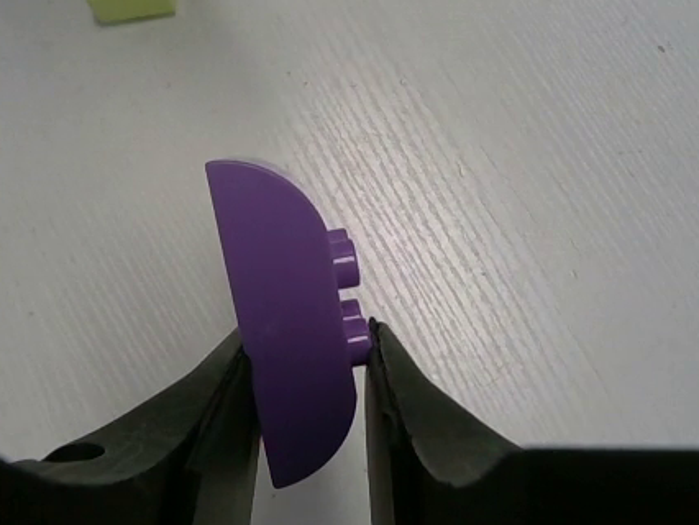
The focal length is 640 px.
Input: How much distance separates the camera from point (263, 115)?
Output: Point (263, 115) has a depth from the camera of 27.1 centimetres.
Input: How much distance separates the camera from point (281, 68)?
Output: Point (281, 68) has a depth from the camera of 27.3 centimetres.
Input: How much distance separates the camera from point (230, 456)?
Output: Point (230, 456) has a depth from the camera of 9.9 centimetres.
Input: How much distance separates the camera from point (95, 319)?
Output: Point (95, 319) has a depth from the camera of 26.1 centimetres.
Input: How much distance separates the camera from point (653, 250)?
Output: Point (653, 250) has a depth from the camera of 26.6 centimetres.
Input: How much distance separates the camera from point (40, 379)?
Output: Point (40, 379) has a depth from the camera of 25.8 centimetres.
